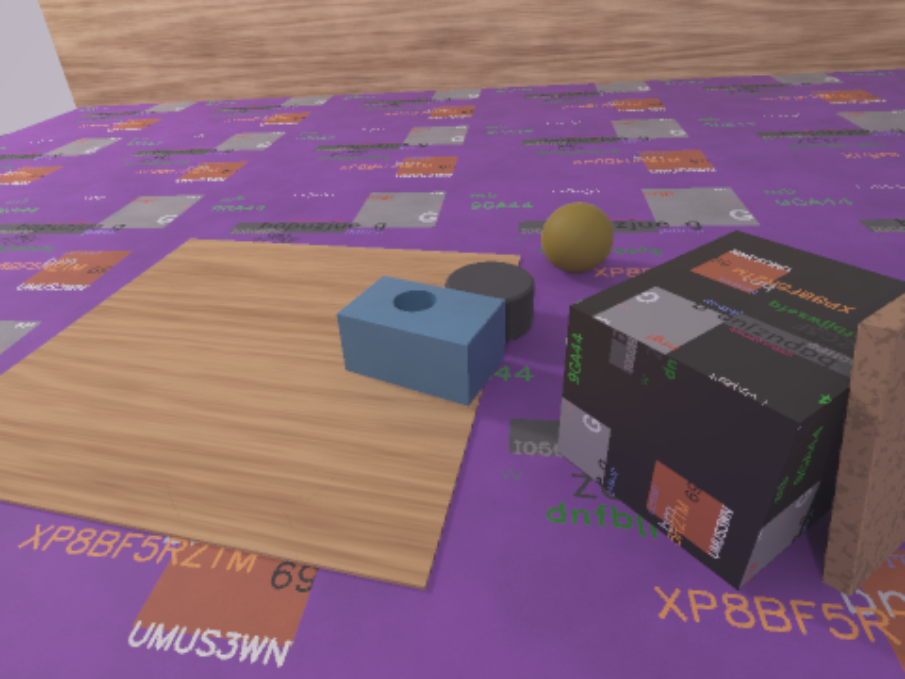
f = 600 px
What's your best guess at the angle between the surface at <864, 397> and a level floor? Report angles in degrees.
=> 90
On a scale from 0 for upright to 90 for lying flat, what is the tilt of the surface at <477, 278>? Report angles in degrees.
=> 90
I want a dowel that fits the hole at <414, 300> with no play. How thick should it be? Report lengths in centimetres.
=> 2.2
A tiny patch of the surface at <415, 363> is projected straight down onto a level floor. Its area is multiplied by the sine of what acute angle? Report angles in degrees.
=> 0
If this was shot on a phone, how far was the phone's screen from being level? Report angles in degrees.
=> 57
